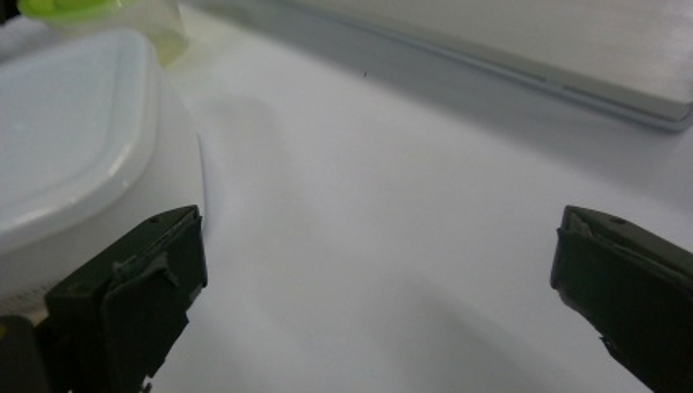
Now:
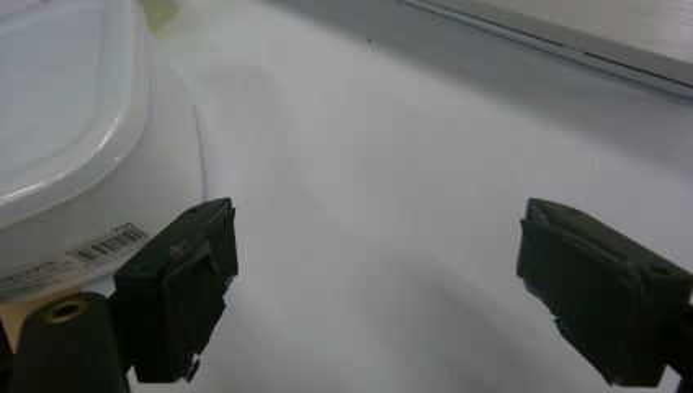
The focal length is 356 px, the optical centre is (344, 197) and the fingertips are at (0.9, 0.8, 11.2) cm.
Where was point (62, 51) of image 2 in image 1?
[80, 86]
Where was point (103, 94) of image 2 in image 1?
[115, 125]
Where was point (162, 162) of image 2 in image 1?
[168, 189]
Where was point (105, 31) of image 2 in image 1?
[119, 68]
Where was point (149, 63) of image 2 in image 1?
[158, 96]
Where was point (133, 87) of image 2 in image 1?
[143, 119]
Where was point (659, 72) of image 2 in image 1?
[637, 105]
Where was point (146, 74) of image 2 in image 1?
[155, 107]
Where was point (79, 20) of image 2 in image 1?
[96, 58]
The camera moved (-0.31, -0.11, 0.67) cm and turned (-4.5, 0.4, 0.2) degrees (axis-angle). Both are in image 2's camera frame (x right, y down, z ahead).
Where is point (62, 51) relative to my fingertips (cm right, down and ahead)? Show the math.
Same point in image 1: (80, 86)
Lens distortion: small
With the camera's turn undone = (80, 86) rotated by (4.5, -0.4, -0.2) degrees = (68, 55)
Shift in x = 68 - 62 = 6 px, too small to triangulate
Depth ≈ 14.0 cm
Right of the camera = (x - centre x) · depth / focal length = (62 - 344) · 14.0 / 356 = -11.1 cm
Down from the camera = (y - centre y) · depth / focal length = (51 - 197) · 14.0 / 356 = -5.7 cm
From the fingertips = (right, down, depth) - fingertips = (-11.1, -5.7, 14.0) - (0.9, 0.8, 11.2) = (-12.0, -6.5, 2.8) cm
Is that point where the fingertips would close? no
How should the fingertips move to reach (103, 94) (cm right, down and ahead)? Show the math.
Same point in image 1: (115, 125)
Lens distortion: small
With the camera's turn undone = (115, 125) rotated by (4.5, -0.4, -0.2) degrees = (107, 96)
Shift in x = 107 - 103 = 4 px, too small to triangulate
Depth ≈ 11.9 cm
Right of the camera ≈ -8.2 cm
Down from the camera ≈ -3.5 cm
From the fingertips = (right, down, depth) - fingertips = (-8.2, -3.5, 11.9) - (0.9, 0.8, 11.2) = (-9.1, -4.3, 0.7) cm
Is that point where the fingertips would close? no
